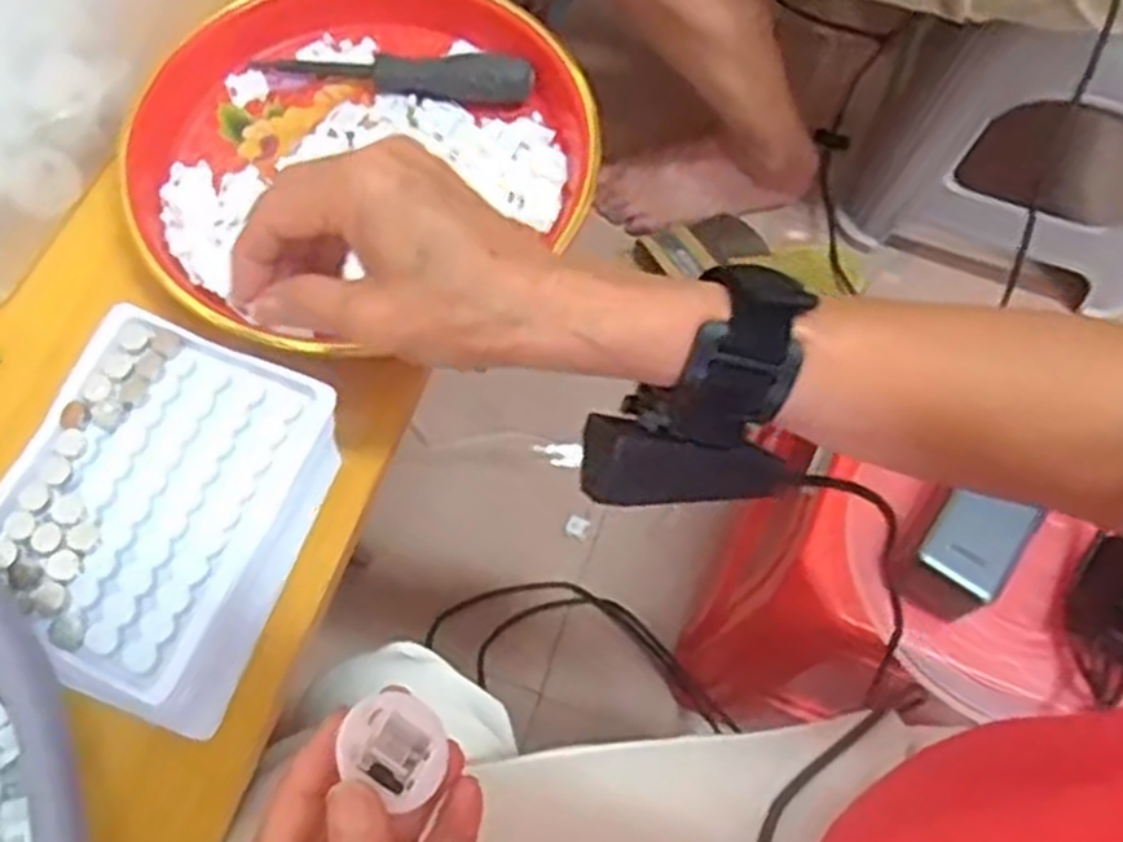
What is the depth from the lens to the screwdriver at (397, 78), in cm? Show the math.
Opposite edges: (250, 67), (533, 67)
Real span across the line of sight ~ 14.2 cm
Span in pixels = 533 - 250 = 283 px
Focal length ~ 990 px
Distance = focal length * real span / span in pixels = 990 * 14.2 / 283 = 49.7 cm
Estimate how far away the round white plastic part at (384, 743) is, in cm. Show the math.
Opposite edges: (391, 687), (391, 815)
Real span across the line of sight ~ 3.7 cm
Span in pixels = 815 - 687 = 128 px
Distance = focal length * real span / span in pixels = 990 * 3.7 / 128 = 28.6 cm
